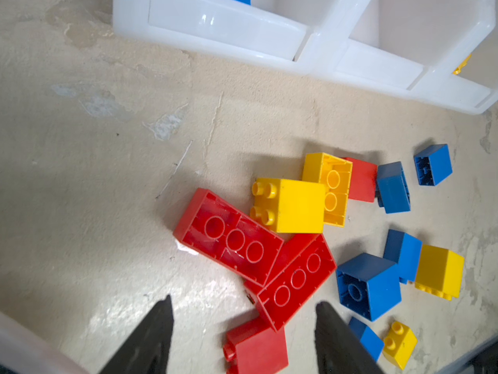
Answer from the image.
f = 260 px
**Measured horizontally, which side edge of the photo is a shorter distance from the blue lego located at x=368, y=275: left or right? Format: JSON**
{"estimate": "right"}

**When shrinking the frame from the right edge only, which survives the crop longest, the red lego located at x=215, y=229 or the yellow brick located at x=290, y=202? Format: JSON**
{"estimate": "the red lego"}

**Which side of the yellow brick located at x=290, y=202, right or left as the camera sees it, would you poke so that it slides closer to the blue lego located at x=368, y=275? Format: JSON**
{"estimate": "left"}

